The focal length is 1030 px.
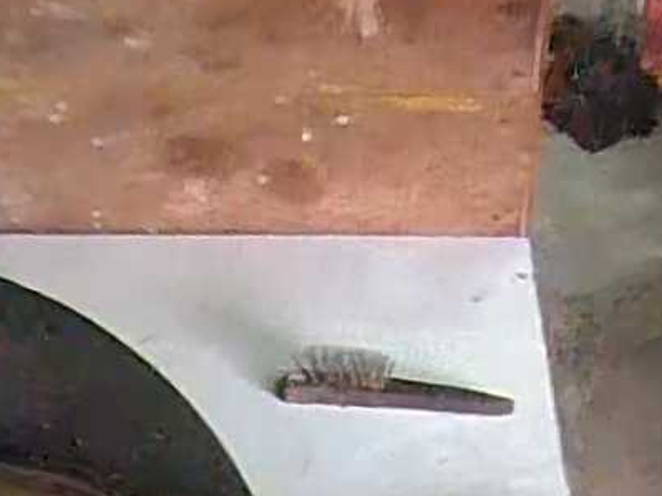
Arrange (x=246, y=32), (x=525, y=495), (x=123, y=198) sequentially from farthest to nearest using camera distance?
(x=123, y=198), (x=246, y=32), (x=525, y=495)

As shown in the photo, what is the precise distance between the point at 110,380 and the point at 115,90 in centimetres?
53.9

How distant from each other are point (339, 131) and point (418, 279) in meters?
0.165

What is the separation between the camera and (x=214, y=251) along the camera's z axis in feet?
3.459

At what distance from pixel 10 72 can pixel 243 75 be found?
0.671 ft

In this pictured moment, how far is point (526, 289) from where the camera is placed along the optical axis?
1.018 meters

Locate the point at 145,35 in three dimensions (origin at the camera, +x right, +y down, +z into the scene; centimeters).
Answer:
(-16.5, -19.1, 97.8)

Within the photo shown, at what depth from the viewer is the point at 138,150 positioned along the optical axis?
1066 millimetres

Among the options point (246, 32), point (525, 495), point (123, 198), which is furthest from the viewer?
point (123, 198)

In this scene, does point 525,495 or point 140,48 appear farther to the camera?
point 140,48

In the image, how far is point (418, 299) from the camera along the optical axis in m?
1.011

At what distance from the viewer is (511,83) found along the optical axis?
968mm

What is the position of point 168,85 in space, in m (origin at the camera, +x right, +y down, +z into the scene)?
(-0.152, -0.154, 1.026)

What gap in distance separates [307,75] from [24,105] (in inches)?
10.34

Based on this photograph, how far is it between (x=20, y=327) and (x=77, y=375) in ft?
0.117

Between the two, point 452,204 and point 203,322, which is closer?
point 203,322

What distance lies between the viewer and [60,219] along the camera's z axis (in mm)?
1103

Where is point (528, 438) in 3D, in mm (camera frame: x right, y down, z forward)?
(173, 169, 893)

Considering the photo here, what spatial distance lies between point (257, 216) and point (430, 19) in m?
0.280

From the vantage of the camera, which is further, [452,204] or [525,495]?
[452,204]

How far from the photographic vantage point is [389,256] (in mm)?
1067

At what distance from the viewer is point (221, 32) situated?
0.968m

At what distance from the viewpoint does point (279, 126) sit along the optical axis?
1060mm
